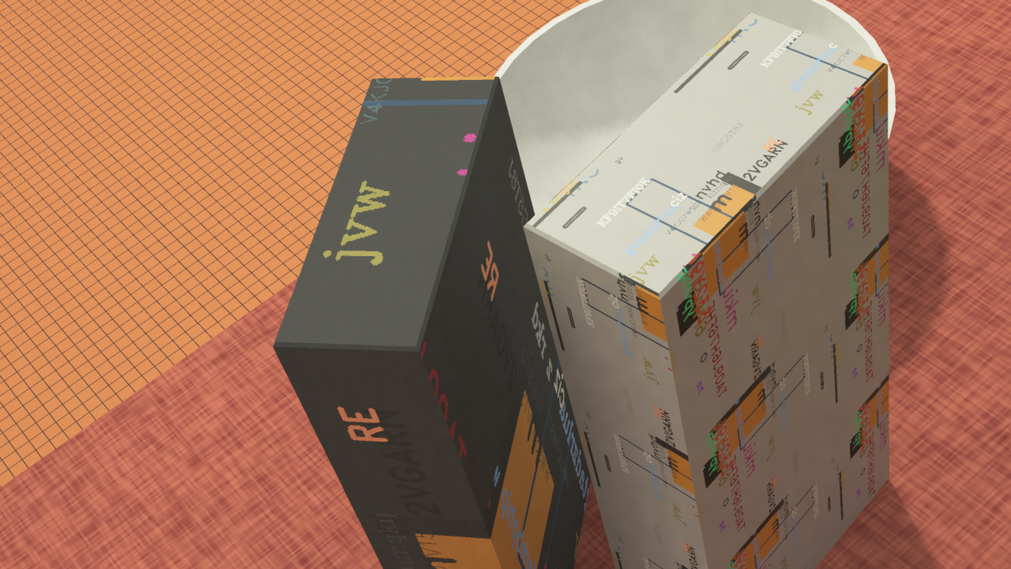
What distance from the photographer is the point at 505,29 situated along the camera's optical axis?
1780 mm

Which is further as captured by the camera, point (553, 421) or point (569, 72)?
point (569, 72)

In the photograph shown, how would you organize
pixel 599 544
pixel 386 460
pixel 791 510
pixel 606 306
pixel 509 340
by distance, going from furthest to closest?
pixel 599 544
pixel 791 510
pixel 509 340
pixel 386 460
pixel 606 306

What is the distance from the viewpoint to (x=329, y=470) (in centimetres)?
51.6

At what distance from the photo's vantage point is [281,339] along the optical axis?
330 mm

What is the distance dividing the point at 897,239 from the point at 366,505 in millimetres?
249

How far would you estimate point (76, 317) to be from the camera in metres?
1.597

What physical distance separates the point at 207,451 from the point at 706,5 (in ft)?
0.846

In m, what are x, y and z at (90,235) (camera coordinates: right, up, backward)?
(-0.472, 0.055, -1.680)

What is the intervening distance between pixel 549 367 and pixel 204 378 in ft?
0.579

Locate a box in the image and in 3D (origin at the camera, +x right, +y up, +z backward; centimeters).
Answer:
(731, 307), at (5.1, -0.5, -33.6)

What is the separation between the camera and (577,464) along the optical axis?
47.2 cm

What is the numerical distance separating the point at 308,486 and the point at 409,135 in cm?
18.7

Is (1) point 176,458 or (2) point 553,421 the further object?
(1) point 176,458

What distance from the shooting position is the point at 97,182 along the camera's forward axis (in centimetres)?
174.0

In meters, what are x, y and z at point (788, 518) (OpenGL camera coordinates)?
(0.080, -0.066, -0.419)

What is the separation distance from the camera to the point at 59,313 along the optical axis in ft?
5.271

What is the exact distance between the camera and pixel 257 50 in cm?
184.9
